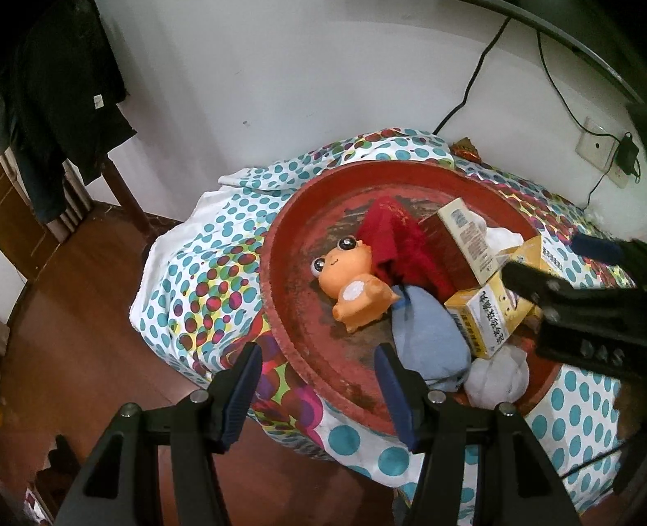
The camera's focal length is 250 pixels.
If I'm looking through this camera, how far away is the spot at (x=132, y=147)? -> ~0.77m
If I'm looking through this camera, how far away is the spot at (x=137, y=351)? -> ~0.83m
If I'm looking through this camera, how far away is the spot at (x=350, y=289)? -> ~0.19m
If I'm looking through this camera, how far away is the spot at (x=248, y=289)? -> ~0.35m
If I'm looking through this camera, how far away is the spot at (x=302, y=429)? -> ~0.17m
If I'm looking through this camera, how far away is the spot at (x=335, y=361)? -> ~0.19m
